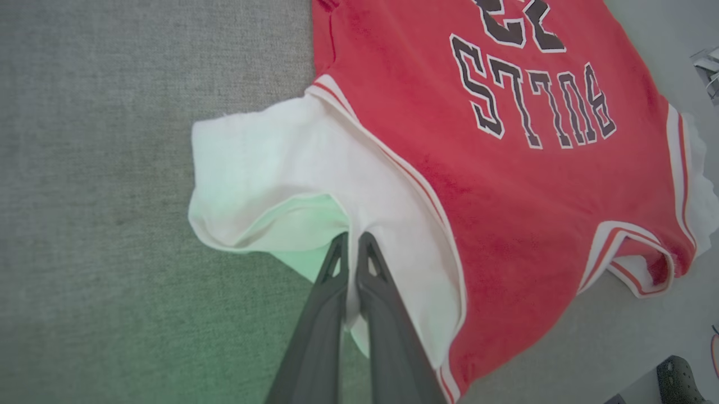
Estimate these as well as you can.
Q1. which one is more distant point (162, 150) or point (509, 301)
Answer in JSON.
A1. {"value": "point (509, 301)"}

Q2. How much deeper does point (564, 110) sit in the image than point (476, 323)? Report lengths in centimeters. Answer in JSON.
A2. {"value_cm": 5.9}

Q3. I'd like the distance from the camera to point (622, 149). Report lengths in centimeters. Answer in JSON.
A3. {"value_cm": 21.2}

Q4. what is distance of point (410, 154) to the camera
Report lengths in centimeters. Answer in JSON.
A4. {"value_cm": 14.0}

